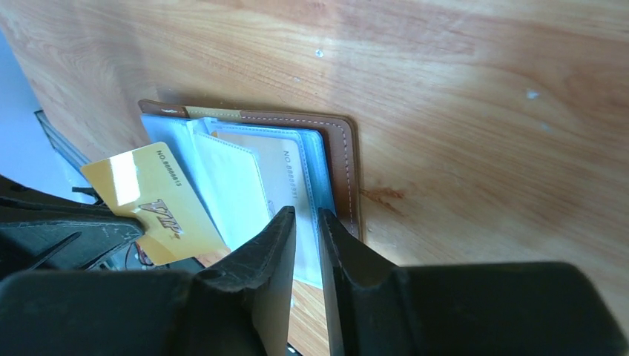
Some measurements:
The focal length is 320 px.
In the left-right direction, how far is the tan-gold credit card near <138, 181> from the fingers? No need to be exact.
98 millimetres to the left
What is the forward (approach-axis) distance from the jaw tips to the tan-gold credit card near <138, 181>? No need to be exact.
36 millimetres
